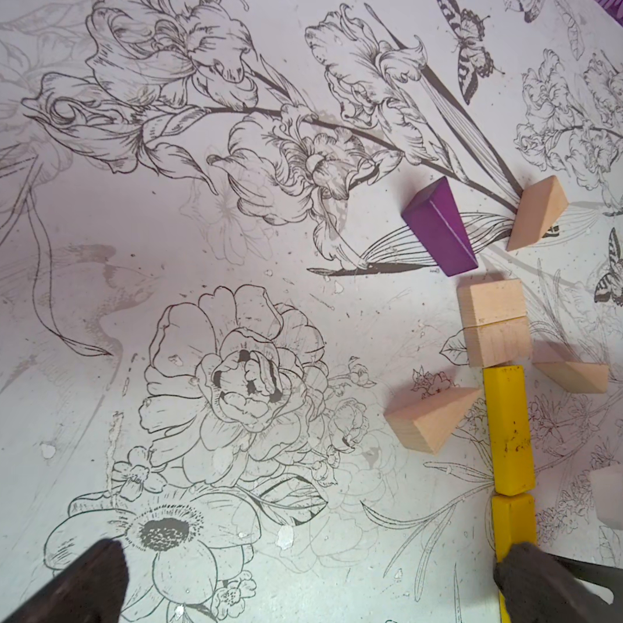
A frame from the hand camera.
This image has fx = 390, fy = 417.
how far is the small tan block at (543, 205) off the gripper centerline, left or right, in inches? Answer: The sideways correction needed to align the end effector with the small tan block at (543, 205) is 7.4 inches to the right.
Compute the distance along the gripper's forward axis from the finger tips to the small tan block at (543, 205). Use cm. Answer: To be level with the small tan block at (543, 205), the gripper must still advance 27.7 centimeters.
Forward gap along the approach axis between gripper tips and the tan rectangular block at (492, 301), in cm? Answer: Moving straight along its axis, the tool tip reaches the level of the tan rectangular block at (492, 301) after 22.0 centimeters.
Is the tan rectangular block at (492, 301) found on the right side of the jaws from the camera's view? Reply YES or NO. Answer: YES
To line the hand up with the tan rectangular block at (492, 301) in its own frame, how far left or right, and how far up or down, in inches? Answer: To line the gripper up with the tan rectangular block at (492, 301) in its own frame, it should move 5.3 inches to the right and 0.9 inches down.
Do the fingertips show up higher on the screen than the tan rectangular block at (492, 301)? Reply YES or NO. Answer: NO.
